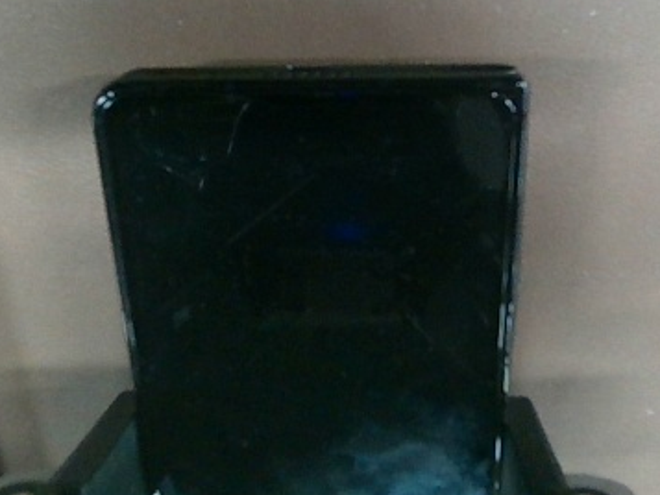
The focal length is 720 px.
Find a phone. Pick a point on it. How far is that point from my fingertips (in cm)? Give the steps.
Where the fingertips would meet: pixel (331, 423), depth ~ 16.4 cm
Phone: pixel (313, 220), depth ~ 11.6 cm
Forward = object depth - fingertip depth = 11.6 - 16.4 = -4.8 cm
Right of the fingertips ~ 0.0 cm
Down from the fingertips ~ -5.0 cm
Straight-line distance = sqrt(forward**2 + right**2 + down**2) = sqrt((-4.8)**2 + 0.0**2 + (-5.0)**2) = 6.9 cm
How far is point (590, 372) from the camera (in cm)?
15.0
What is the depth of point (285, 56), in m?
0.130
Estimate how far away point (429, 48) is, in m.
0.130
